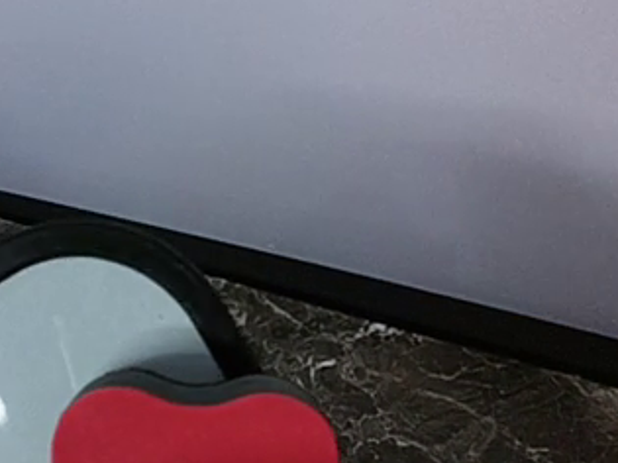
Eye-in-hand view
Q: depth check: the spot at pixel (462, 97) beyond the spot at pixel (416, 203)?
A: no
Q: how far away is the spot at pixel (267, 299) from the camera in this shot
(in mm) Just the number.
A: 383
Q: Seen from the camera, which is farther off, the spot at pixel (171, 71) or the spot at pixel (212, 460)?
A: spot at pixel (171, 71)
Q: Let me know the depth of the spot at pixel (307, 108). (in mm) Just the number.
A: 313
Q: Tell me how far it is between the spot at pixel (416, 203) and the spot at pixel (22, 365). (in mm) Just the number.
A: 256
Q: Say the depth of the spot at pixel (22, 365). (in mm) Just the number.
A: 95
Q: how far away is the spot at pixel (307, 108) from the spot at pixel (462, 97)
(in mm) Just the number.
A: 79
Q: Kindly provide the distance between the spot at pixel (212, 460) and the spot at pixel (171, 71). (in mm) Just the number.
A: 284
